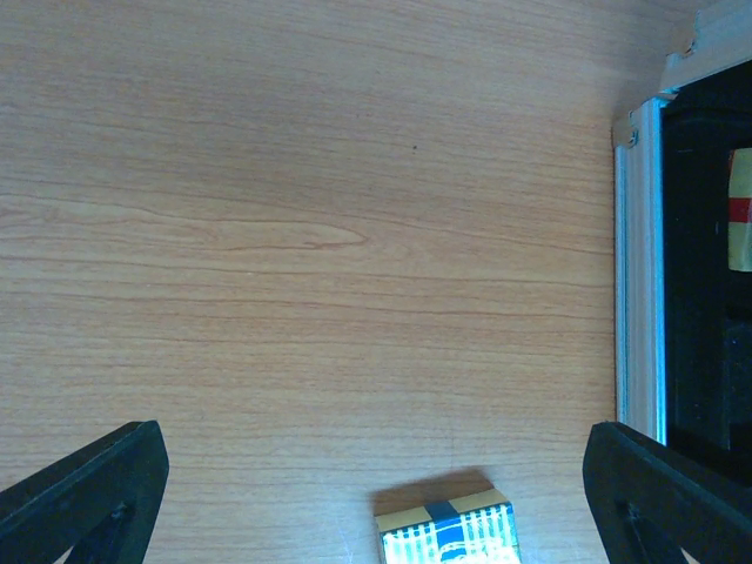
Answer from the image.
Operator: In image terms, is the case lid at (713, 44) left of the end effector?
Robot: no
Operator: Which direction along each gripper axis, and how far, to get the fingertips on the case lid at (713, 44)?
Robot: 14.2 cm to the right / 8.3 cm up / 14.5 cm forward
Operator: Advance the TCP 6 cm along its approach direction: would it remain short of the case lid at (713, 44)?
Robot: yes
